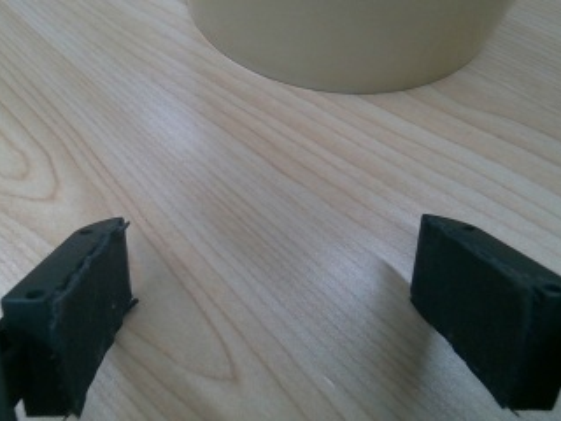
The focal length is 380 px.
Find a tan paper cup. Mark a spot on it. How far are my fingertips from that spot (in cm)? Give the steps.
Where the fingertips would meet: at (269, 232), depth ≈ 11.2 cm
Tan paper cup: at (339, 46), depth ≈ 12.2 cm
Ahead = object depth - fingertip depth = 12.2 - 11.2 = 1.0 cm
Right of the fingertips ≈ 2.3 cm
Down from the fingertips ≈ -5.9 cm
Total distance = √(ahead² + right² + down²) = √(1.0² + 2.3² + (-5.9)²) = 6.4 cm
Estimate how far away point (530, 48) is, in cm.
15.1
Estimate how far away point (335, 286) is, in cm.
10.4
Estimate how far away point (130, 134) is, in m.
0.130
